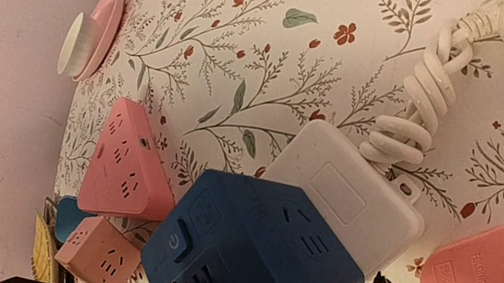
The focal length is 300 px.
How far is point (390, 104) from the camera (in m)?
0.157
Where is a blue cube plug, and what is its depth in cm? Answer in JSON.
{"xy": [249, 250], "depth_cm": 8.3}
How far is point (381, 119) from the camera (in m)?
0.125
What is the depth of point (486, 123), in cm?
12.3
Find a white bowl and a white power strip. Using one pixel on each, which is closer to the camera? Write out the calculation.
White bowl: at (83, 37), depth ~ 40.3 cm
White power strip: at (370, 216), depth ~ 10.5 cm
Comparison: 10.5 < 40.3
Closer to the camera: white power strip
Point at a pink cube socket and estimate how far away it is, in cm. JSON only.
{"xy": [97, 254], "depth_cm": 22.7}
